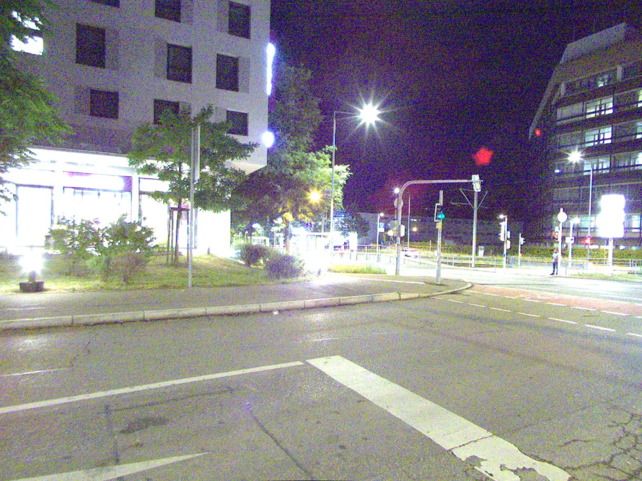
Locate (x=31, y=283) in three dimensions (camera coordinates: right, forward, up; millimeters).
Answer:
(-5891, 7887, -840)

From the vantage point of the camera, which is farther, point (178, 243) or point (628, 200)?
point (628, 200)

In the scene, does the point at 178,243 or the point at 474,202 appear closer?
the point at 178,243

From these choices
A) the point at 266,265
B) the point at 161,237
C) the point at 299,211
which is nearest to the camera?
the point at 266,265

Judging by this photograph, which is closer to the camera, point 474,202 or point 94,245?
point 94,245

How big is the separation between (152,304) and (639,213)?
61559 millimetres

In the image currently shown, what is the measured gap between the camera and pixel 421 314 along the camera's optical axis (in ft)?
26.7

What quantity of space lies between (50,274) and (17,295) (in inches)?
121

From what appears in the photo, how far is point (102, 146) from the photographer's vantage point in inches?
633

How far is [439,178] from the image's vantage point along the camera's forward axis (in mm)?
23799

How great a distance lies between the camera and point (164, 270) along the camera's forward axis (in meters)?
12.1

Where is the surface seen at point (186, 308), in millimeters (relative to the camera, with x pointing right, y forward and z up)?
(-2468, 7157, -1193)

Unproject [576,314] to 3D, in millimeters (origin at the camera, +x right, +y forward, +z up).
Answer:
(5470, 8602, -1534)

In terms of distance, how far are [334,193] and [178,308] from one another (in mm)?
27185

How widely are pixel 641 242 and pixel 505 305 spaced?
55.9m

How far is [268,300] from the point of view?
8270mm

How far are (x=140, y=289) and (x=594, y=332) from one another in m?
8.76

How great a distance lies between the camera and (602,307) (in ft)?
32.1

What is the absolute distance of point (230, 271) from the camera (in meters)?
12.8

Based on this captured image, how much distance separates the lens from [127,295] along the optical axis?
7.79 metres

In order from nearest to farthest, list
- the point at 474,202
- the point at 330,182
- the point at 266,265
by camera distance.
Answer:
the point at 266,265
the point at 330,182
the point at 474,202

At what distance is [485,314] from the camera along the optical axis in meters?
8.15

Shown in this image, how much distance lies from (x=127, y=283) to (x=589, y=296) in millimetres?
12832
